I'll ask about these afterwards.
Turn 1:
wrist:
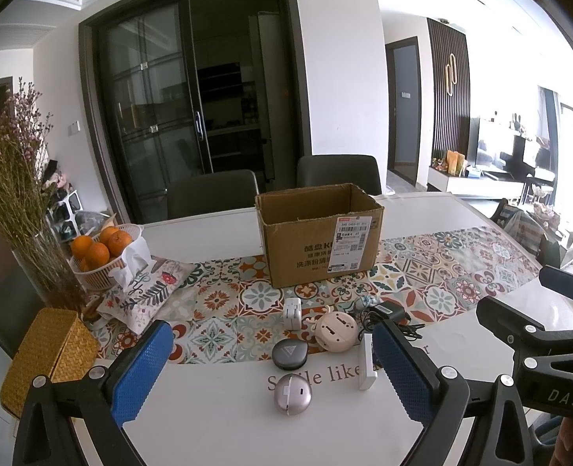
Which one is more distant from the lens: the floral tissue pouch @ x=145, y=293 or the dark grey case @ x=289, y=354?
The floral tissue pouch
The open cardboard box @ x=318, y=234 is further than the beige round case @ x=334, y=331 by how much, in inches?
About 3.5 inches
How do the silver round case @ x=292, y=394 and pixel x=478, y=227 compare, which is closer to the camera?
The silver round case @ x=292, y=394
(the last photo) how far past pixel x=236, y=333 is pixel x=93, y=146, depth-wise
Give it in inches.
About 35.2 inches
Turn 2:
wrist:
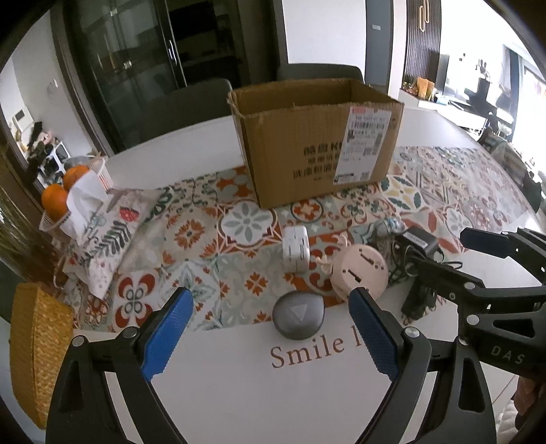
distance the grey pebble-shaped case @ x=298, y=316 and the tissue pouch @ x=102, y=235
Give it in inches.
About 12.3 inches
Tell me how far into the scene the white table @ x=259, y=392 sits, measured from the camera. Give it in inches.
About 7.0 inches
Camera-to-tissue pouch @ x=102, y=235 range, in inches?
About 10.1 inches
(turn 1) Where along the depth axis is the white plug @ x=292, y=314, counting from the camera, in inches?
About 14.9 inches
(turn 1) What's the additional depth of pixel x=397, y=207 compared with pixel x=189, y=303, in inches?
About 12.9 inches
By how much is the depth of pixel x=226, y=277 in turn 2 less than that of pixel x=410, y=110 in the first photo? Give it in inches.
115.9 inches
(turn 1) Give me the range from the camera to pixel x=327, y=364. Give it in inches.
About 13.2 inches
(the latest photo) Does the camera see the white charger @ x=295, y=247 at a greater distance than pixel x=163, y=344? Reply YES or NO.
YES
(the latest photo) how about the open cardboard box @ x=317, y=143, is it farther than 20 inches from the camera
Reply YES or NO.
NO
